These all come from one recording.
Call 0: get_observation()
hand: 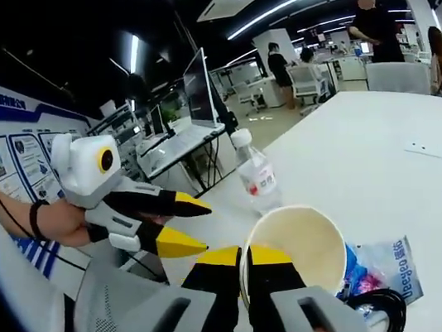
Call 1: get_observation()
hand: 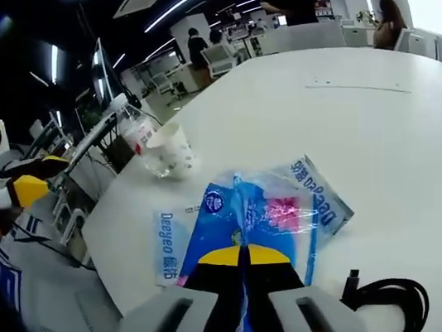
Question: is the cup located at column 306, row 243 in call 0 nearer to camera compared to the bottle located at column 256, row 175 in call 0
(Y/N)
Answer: Y

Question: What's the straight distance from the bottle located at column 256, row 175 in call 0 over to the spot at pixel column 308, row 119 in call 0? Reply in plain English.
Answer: approx 54.0cm

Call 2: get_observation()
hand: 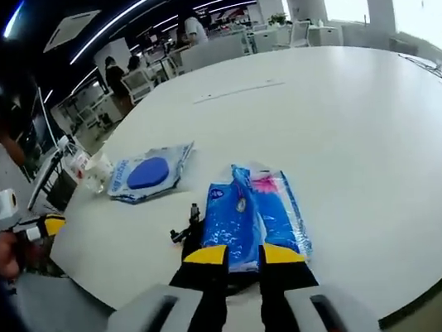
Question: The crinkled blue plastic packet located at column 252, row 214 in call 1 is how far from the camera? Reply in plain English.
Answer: It's about 12.0cm away.

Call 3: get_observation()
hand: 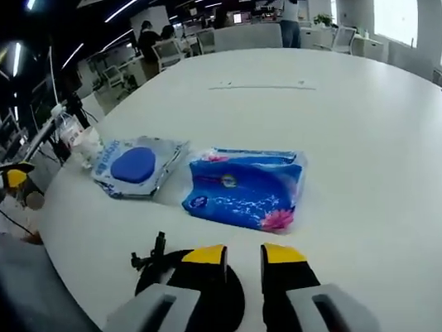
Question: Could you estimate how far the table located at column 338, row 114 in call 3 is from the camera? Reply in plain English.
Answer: Depth: 26.8cm.

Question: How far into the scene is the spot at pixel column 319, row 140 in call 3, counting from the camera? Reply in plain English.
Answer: Approximately 23.5cm.

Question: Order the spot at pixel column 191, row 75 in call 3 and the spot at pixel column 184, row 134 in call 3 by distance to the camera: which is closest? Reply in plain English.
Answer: The spot at pixel column 184, row 134 in call 3 is nearer the lens.

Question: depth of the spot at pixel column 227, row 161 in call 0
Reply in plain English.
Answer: The camera is 211.4cm from the spot at pixel column 227, row 161 in call 0.

